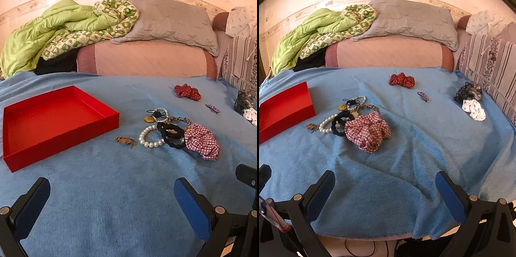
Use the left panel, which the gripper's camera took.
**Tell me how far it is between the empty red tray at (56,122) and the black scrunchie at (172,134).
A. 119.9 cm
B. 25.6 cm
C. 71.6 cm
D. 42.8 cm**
B. 25.6 cm

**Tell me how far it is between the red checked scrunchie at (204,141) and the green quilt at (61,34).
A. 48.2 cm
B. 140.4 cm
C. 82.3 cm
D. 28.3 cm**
C. 82.3 cm

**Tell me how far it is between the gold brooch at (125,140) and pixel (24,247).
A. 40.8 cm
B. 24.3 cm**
B. 24.3 cm

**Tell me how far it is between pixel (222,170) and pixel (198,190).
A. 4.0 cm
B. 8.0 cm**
B. 8.0 cm

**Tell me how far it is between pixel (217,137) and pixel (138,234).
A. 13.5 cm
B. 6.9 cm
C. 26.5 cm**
C. 26.5 cm

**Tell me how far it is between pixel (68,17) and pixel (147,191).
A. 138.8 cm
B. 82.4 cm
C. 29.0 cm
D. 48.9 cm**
B. 82.4 cm

